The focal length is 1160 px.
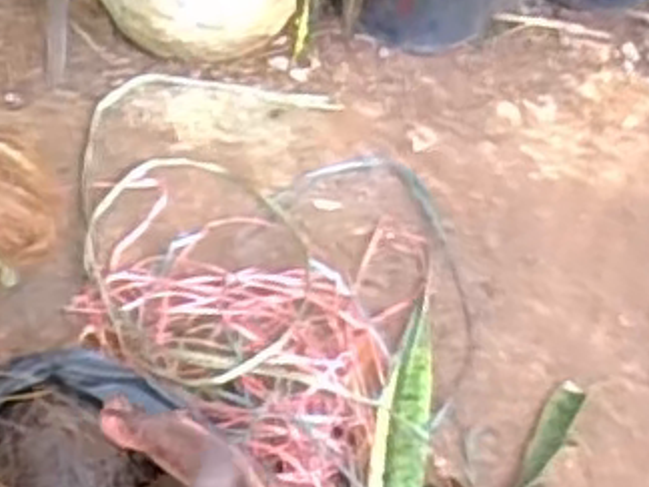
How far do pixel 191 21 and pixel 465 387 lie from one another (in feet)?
1.094

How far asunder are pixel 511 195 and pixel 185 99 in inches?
10.35

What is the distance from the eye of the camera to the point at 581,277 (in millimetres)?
885

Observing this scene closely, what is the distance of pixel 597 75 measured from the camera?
104.4 cm

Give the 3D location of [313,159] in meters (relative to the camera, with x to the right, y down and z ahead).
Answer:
(-0.010, -0.065, 0.904)

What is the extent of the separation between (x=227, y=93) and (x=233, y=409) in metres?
0.317

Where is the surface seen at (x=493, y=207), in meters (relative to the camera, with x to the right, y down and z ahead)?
(0.126, -0.028, 0.907)

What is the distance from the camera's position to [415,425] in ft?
2.419

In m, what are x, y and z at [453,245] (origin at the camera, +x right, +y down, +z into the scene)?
(0.092, 0.001, 0.870)

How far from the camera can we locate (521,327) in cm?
84.1

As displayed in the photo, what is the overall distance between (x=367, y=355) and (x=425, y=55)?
336mm

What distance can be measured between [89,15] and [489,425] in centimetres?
45.7

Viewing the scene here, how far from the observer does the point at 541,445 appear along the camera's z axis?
30.25 inches

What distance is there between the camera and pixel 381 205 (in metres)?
0.878

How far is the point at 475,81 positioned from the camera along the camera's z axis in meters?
1.003

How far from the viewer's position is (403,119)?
0.952 metres

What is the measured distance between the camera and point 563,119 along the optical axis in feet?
3.310

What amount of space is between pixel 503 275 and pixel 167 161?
0.852ft
